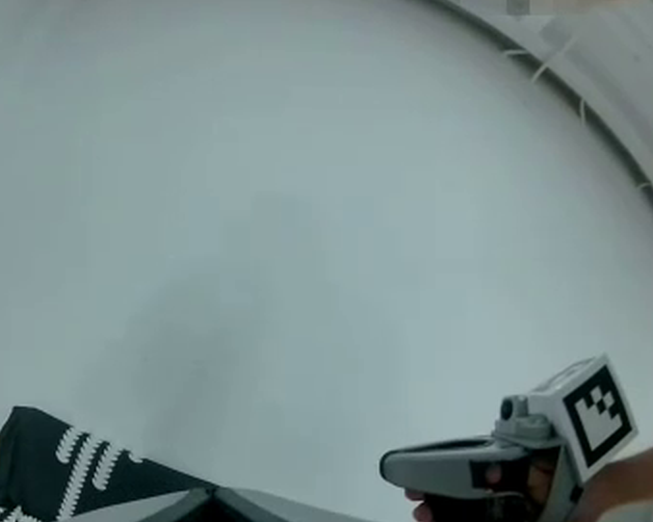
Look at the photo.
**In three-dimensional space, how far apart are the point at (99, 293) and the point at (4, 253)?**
roughly 40.0 cm

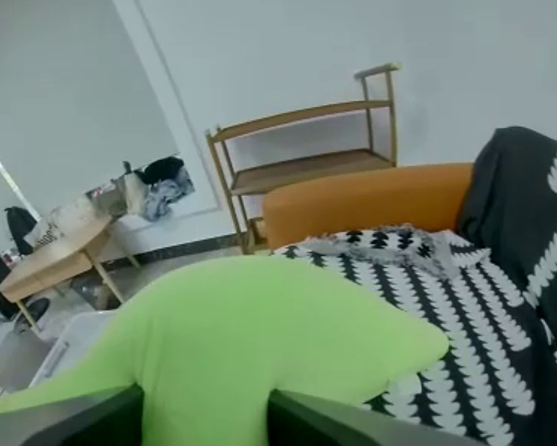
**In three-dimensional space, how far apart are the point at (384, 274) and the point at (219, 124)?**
roughly 99.6 cm

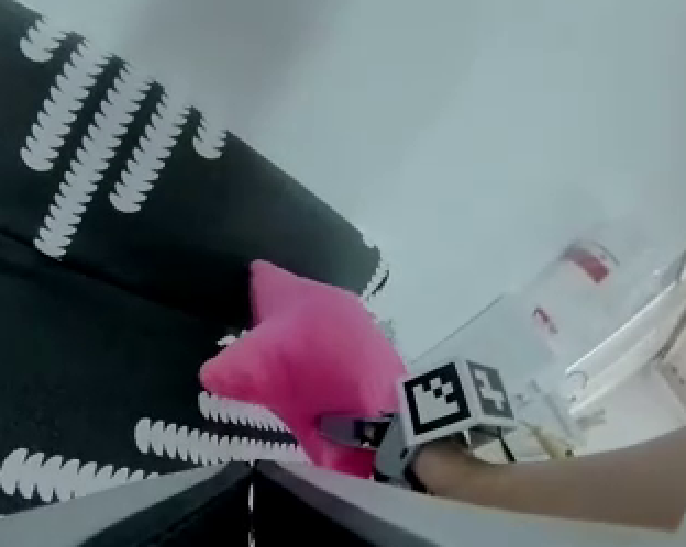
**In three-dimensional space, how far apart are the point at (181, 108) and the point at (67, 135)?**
roughly 16.6 cm

